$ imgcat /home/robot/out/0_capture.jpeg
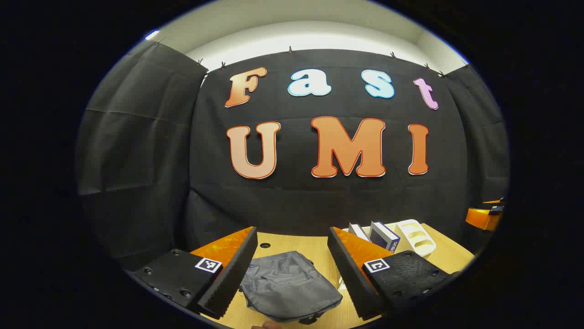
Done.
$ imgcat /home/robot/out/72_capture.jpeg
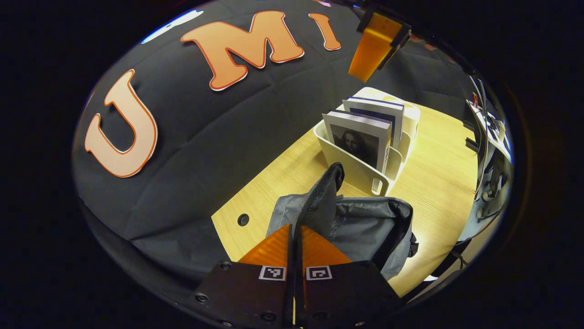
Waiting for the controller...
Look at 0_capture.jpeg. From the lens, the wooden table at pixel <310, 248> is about 64.1 cm away.
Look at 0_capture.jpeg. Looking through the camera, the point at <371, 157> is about 59.6 cm away.
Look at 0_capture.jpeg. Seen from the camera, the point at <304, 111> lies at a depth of 65.4 cm.
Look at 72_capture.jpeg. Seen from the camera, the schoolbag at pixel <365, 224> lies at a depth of 32.2 cm.
